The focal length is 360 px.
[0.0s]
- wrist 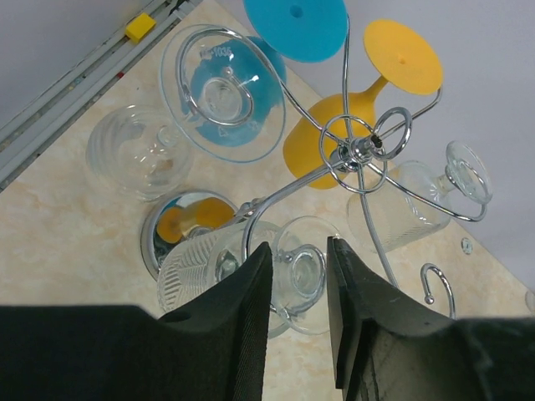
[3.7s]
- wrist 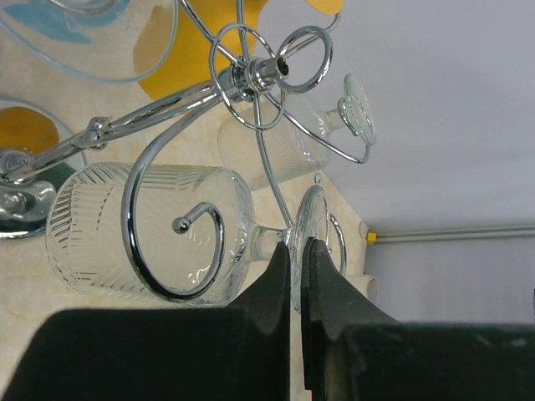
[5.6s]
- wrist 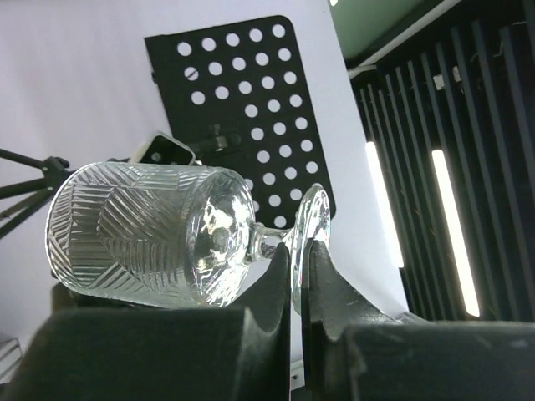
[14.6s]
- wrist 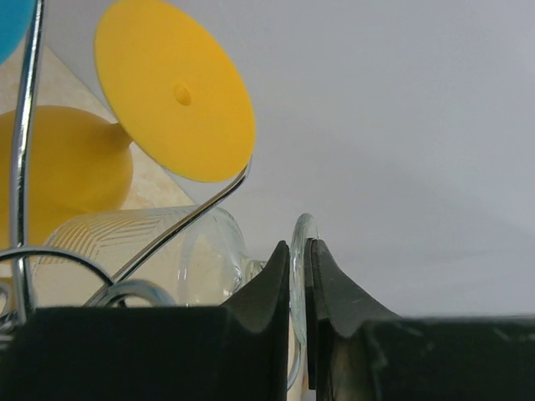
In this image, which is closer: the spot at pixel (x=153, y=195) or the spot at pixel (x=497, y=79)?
The spot at pixel (x=497, y=79)
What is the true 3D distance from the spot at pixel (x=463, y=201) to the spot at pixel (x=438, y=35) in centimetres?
30.4 centimeters
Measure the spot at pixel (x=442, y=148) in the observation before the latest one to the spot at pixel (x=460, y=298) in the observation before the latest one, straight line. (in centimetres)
114.6 centimeters
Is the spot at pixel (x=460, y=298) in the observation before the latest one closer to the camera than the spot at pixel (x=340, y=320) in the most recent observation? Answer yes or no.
No
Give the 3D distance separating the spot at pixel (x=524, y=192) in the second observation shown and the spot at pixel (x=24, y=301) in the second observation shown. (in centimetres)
97.7 centimeters
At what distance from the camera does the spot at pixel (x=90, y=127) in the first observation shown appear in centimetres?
48.4 centimeters
